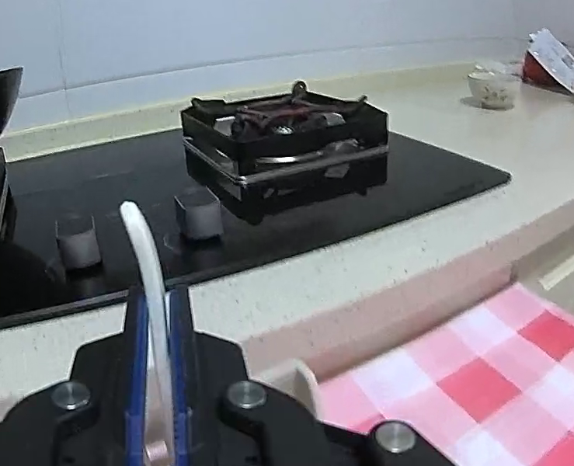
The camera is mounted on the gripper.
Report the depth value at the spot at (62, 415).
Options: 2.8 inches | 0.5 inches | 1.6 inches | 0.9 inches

2.8 inches

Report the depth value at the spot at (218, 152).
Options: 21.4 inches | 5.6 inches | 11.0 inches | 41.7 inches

21.4 inches

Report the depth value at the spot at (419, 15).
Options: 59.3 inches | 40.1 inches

40.1 inches

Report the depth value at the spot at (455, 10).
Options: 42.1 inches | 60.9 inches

42.1 inches

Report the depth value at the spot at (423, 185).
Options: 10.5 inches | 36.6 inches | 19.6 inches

19.6 inches

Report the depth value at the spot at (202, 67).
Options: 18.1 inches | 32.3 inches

32.3 inches

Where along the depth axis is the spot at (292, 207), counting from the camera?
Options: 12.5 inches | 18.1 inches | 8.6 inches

18.1 inches

